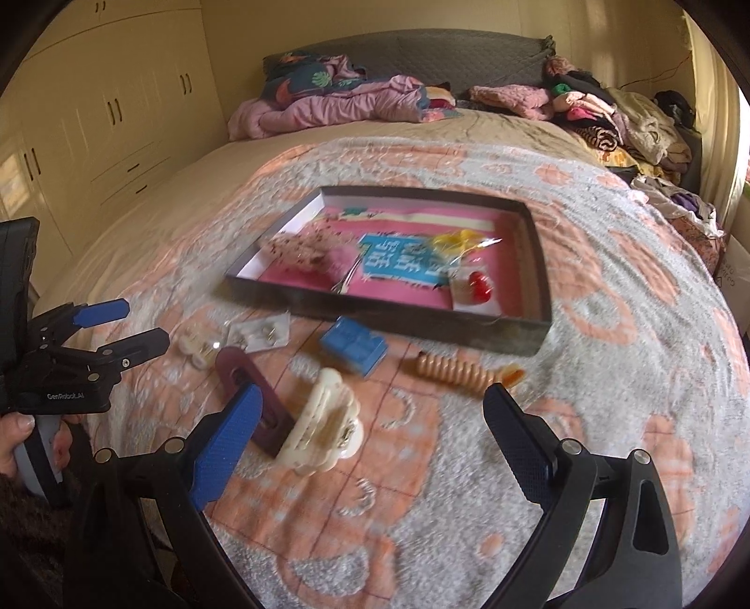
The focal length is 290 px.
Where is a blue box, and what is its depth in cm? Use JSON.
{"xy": [354, 349], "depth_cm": 20.1}
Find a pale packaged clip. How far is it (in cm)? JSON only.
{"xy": [199, 345], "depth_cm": 25.1}
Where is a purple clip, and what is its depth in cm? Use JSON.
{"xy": [269, 407], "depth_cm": 19.1}
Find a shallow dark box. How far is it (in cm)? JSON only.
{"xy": [422, 324], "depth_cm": 21.9}
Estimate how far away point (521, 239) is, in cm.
31.5
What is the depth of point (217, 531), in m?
0.137
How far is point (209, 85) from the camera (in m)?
1.818
